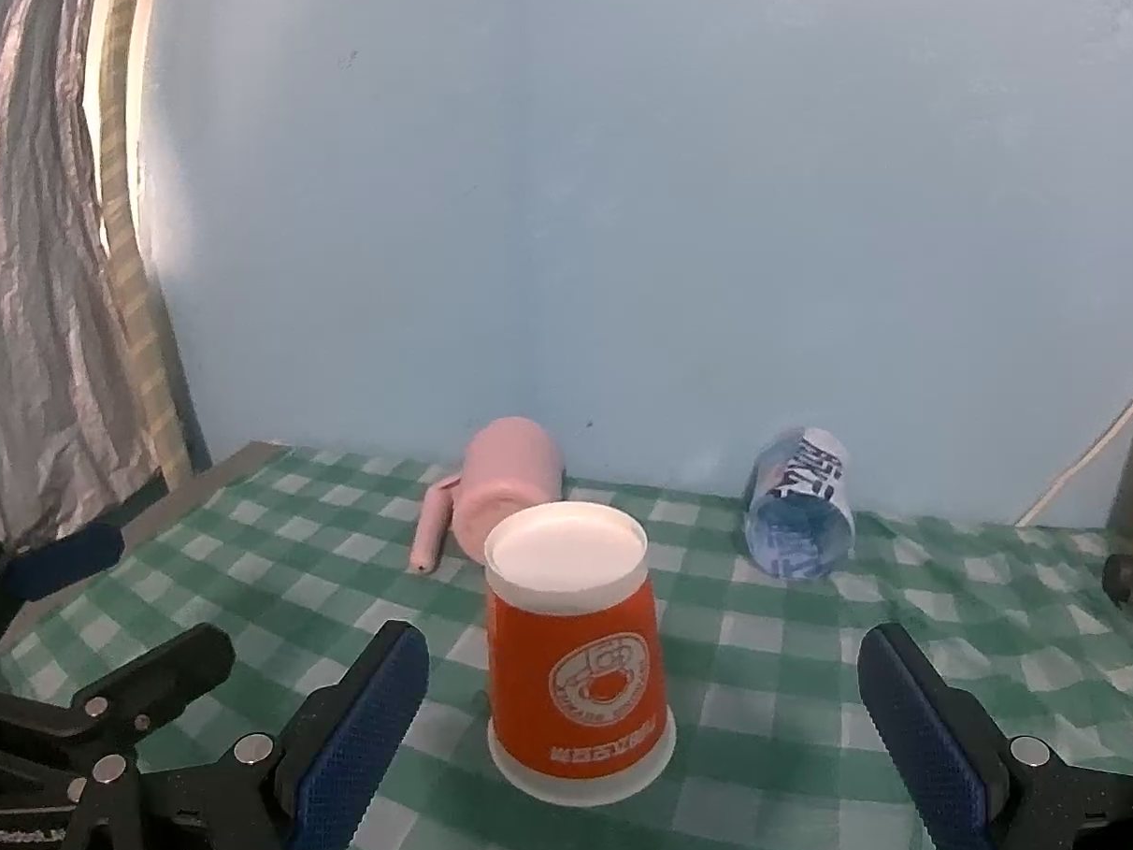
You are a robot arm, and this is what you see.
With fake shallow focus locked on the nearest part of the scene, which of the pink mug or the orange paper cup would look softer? the pink mug
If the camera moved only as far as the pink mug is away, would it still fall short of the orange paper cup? no
